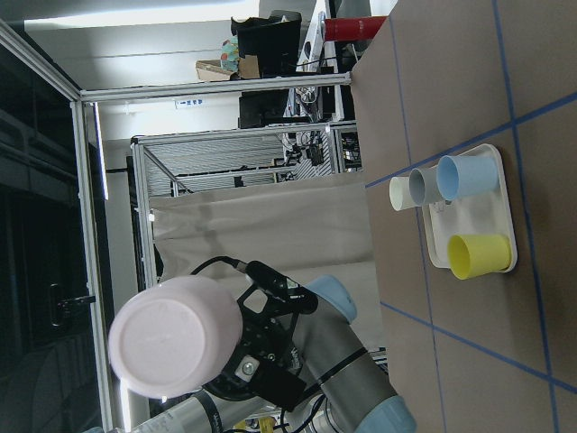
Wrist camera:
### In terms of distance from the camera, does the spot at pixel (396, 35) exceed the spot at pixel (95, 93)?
no

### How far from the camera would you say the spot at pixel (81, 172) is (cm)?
130.9

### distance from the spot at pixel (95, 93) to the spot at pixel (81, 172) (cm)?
26.4

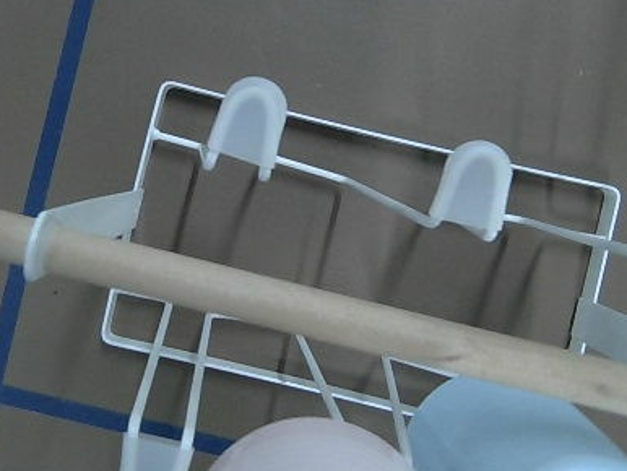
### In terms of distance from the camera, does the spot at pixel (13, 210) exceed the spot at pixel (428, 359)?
yes

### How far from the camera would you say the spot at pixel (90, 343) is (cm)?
37.5

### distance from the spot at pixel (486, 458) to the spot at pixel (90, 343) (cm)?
21.1

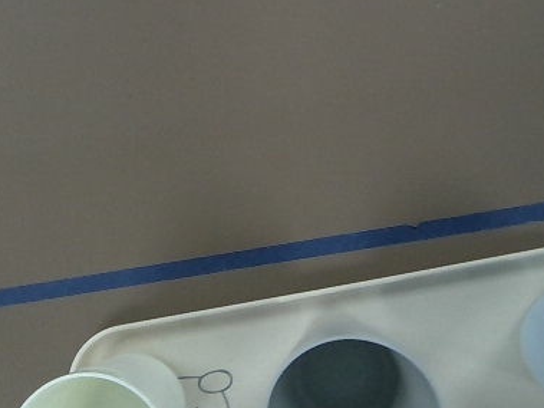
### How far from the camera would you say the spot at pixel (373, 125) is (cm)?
37.4

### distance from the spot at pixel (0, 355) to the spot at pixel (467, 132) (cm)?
29.4

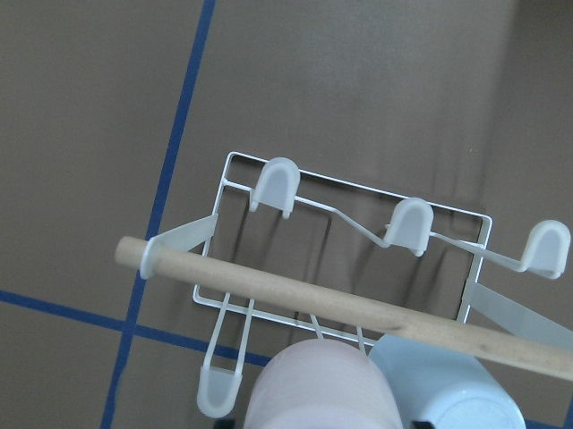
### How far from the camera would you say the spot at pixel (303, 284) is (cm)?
19.1

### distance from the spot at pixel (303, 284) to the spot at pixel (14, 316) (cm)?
31.0

